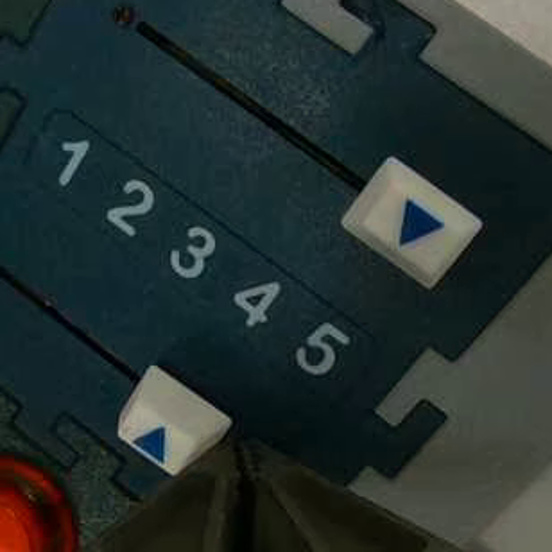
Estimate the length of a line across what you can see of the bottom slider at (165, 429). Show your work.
Physical span ≈ 1.5 cm
Opposite edges: (147, 457), (193, 391)
Apparent span = √((193 − 147)² + (457 − 391)²) = 80 px
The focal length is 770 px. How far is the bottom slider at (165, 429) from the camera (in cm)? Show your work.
Depth = focal length × physical span / apparent span = 770 × 1.5 / 80 = 14.4 cm
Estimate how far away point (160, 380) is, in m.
0.147
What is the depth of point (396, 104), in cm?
12.9
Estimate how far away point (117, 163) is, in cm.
14.5
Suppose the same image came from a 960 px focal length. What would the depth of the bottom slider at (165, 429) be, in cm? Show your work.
Depth = focal length × physical span / apparent span = 960 × 1.5 / 80 = 18.0 cm
